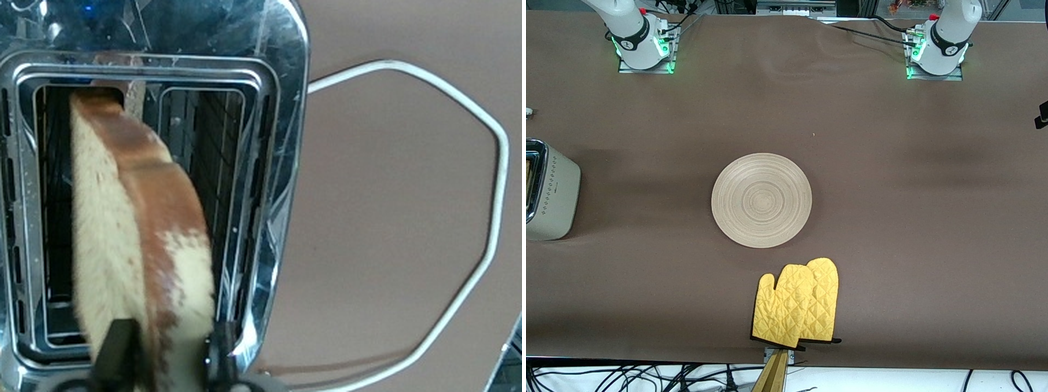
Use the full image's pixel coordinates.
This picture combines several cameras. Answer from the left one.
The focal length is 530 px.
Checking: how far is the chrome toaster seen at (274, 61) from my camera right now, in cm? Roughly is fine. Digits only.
23

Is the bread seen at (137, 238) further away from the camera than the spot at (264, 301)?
no

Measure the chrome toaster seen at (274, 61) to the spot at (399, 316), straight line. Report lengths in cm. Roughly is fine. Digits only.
44

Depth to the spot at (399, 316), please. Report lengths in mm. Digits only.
606

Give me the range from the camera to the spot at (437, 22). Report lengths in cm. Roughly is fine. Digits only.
45

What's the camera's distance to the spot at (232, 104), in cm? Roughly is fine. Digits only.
25

